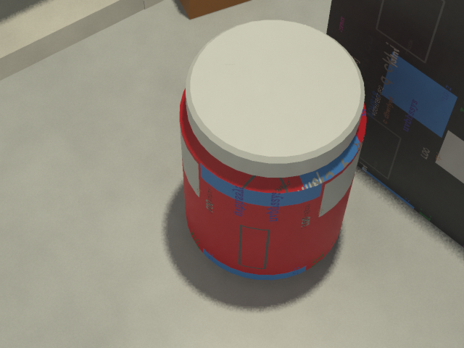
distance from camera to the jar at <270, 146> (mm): 355
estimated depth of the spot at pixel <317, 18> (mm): 541
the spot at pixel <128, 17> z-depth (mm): 539
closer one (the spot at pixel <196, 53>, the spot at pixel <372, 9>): spot at pixel <372, 9>
